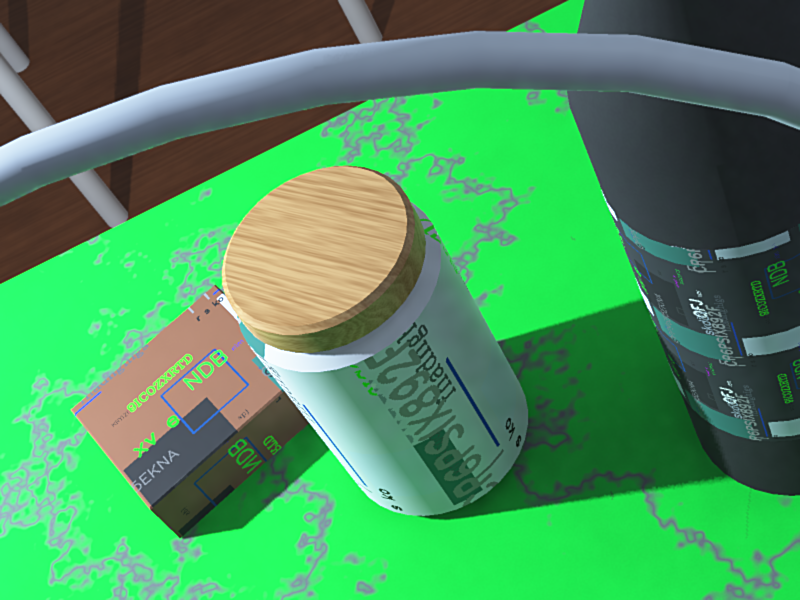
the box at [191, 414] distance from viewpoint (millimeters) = 611
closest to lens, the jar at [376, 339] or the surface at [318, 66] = surface at [318, 66]
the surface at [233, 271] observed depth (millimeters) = 502
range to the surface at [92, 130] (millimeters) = 248
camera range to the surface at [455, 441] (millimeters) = 537
